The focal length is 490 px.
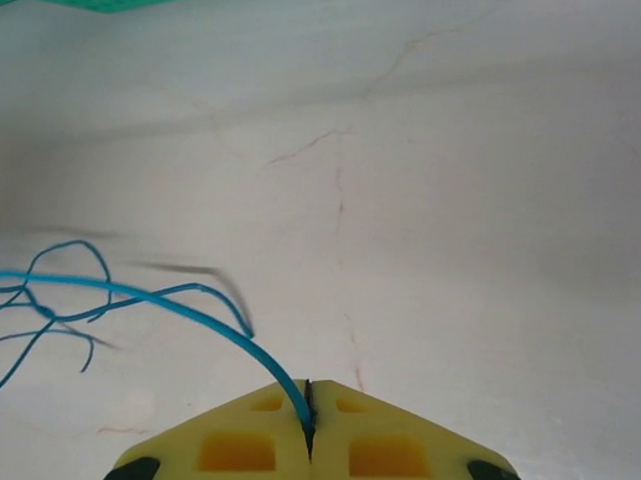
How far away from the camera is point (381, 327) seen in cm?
20.7

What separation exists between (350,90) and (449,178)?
0.061 metres

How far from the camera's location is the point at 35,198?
32.1 centimetres

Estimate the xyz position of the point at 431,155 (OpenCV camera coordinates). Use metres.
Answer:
(0.045, -0.035, 0.201)

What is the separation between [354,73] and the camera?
21.8 cm

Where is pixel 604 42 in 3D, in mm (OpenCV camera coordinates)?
(101, -71, 174)

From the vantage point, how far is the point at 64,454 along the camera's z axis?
0.970 ft

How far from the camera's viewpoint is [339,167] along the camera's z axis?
8.64 inches

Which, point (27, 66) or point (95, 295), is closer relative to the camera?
point (95, 295)

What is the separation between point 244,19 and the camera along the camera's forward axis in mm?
247

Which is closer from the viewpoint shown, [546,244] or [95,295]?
[546,244]

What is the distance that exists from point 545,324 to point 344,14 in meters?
0.158

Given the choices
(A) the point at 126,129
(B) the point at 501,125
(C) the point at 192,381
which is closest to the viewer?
(B) the point at 501,125

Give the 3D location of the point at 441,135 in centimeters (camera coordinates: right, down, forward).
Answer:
(4.9, -4.3, 19.9)

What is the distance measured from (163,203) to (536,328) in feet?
0.638

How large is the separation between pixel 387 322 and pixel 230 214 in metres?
0.096

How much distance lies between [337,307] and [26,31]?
30.5 cm

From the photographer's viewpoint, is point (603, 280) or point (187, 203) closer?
point (603, 280)

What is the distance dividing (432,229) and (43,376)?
266 millimetres

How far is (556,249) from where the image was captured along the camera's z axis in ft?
0.586

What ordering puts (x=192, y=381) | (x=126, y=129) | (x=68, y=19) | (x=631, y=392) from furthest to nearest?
(x=68, y=19), (x=126, y=129), (x=192, y=381), (x=631, y=392)

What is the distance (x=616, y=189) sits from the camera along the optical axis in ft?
0.560

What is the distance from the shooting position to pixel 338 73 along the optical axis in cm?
22.2
